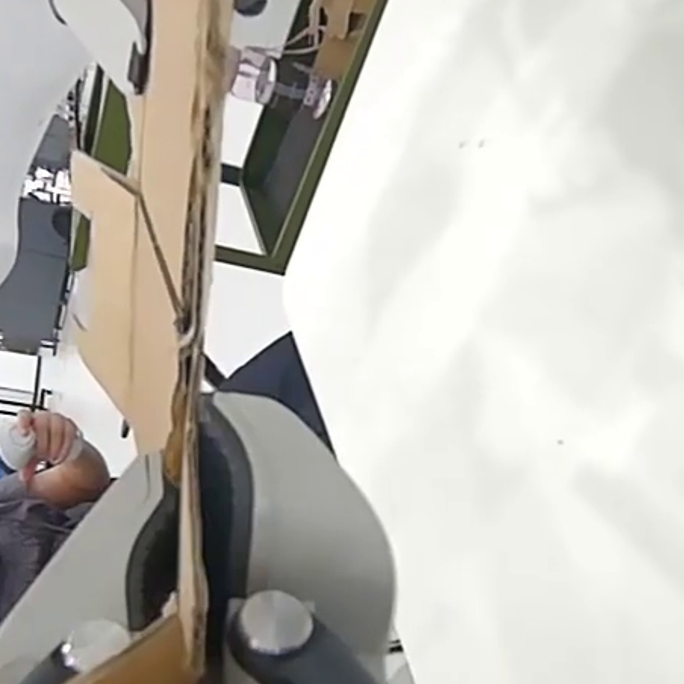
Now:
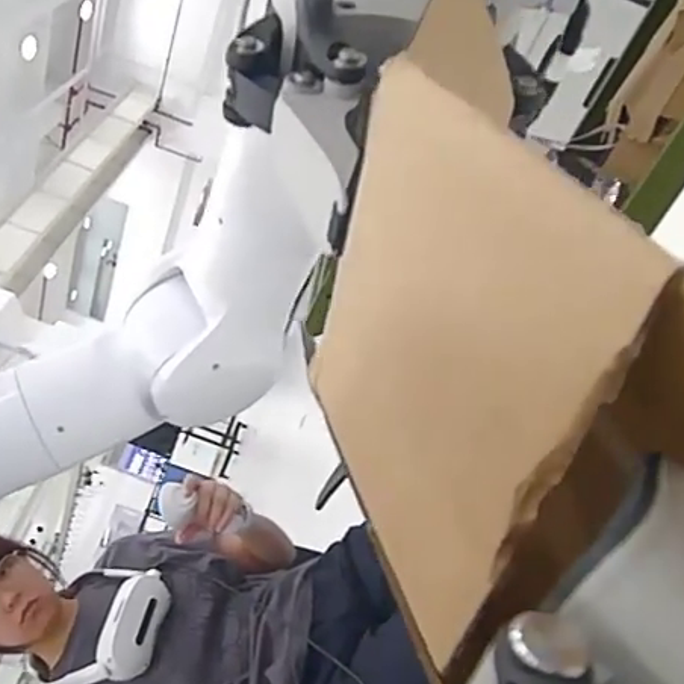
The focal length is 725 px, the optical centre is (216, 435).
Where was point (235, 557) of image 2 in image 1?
[54, 497]
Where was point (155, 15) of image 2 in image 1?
out of view
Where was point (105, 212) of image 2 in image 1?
out of view
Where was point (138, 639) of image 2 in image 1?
out of view
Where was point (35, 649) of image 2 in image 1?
out of view
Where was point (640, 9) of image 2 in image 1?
out of view
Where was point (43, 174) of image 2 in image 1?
out of view
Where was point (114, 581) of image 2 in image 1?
out of view
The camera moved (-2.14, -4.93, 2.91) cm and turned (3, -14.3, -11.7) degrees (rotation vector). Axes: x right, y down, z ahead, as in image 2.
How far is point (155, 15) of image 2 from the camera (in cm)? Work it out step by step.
Same point in image 1: out of view, so can't triangulate
Depth by eye ≈ 700.0 cm
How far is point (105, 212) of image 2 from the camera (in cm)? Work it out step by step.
Same point in image 1: out of view, so can't triangulate
Depth by eye ≈ 709.5 cm
